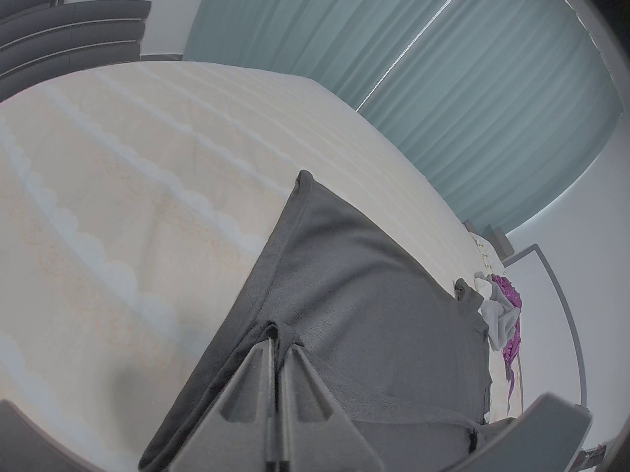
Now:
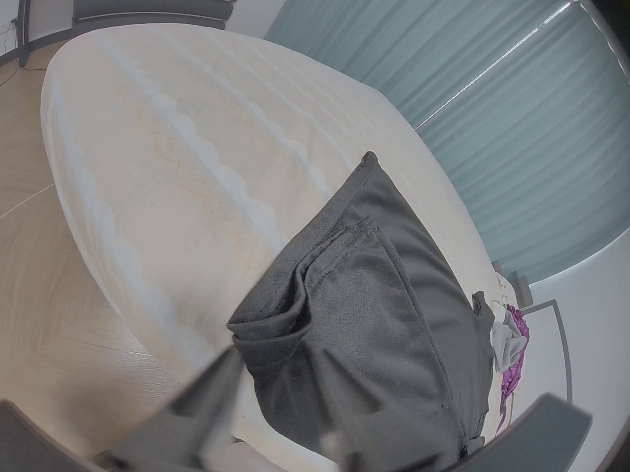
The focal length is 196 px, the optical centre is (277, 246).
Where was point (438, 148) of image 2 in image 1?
[384, 123]
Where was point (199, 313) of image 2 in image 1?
moved
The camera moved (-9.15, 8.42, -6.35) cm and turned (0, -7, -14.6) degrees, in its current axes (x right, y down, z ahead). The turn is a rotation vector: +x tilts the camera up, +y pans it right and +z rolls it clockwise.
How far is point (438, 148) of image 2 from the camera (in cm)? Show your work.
In image 1: (384, 123)
Lens distortion: too large to triangulate
Estimated depth ~ 110.0 cm
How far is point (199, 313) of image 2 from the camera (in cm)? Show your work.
In image 1: it moved, so can't triangulate
Estimated depth ~ 8.6 cm
